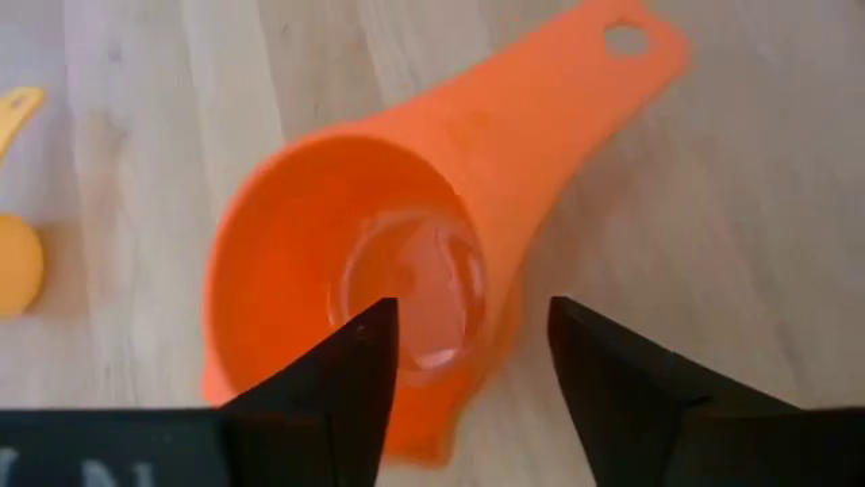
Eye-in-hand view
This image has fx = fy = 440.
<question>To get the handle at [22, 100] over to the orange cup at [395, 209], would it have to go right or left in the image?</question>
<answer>right</answer>
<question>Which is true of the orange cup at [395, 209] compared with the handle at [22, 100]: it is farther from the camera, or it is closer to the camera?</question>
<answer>closer</answer>
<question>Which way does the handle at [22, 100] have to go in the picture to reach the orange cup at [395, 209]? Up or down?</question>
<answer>down</answer>
